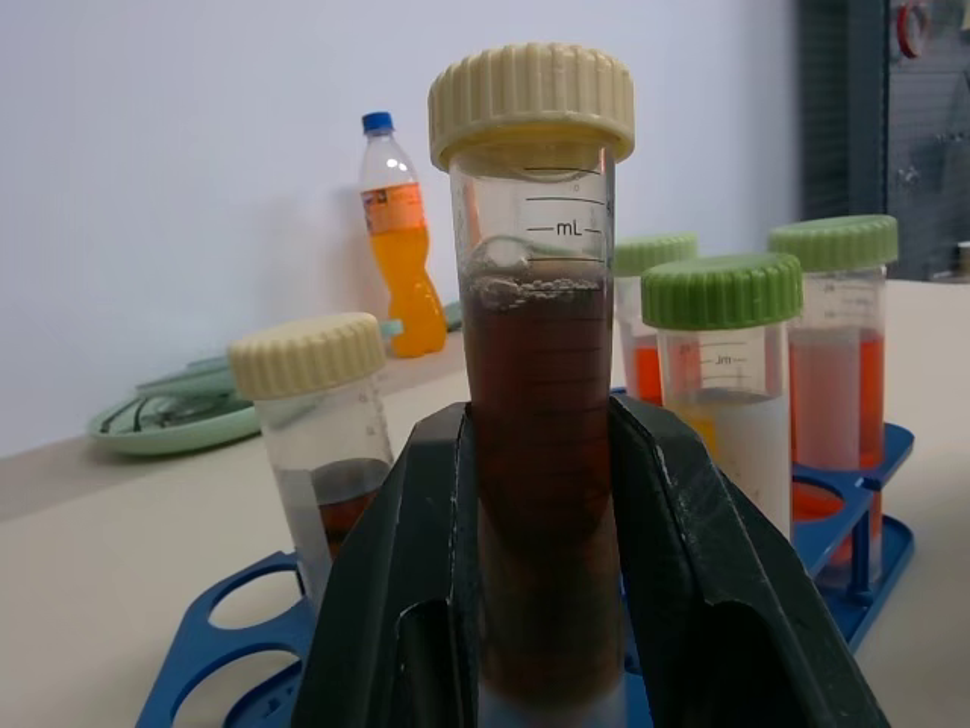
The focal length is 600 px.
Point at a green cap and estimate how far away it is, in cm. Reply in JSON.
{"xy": [725, 291], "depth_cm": 12.3}
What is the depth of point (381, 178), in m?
0.604
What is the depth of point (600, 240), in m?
0.091
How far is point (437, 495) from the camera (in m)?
0.070
